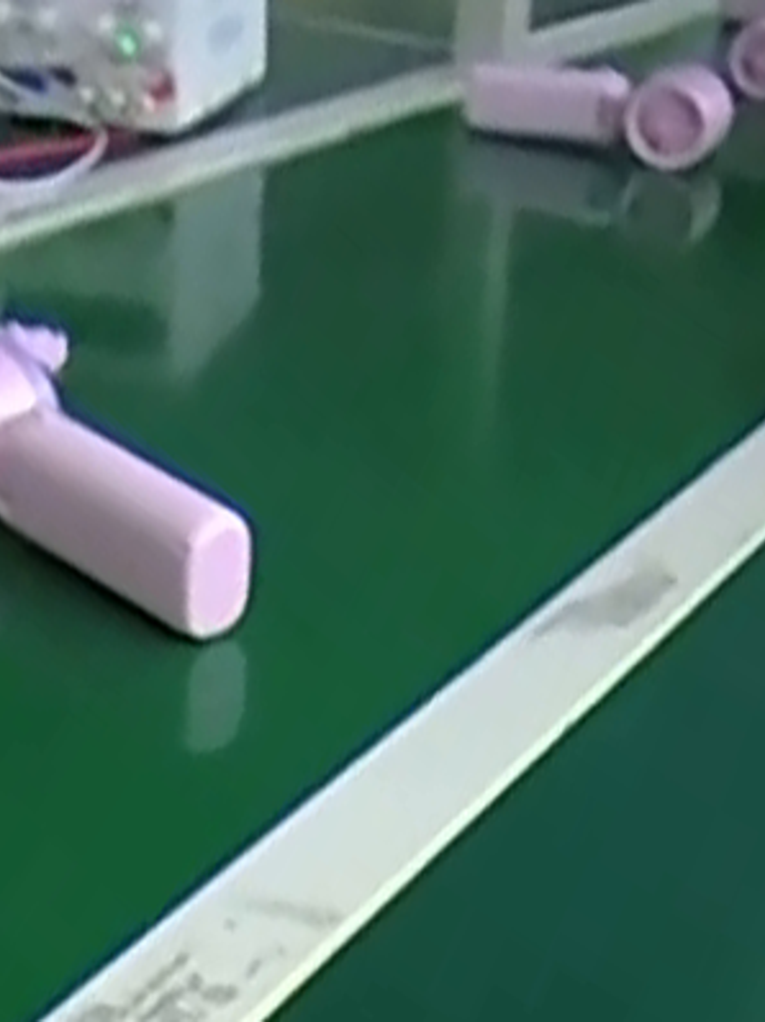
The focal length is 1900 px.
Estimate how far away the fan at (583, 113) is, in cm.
131.0
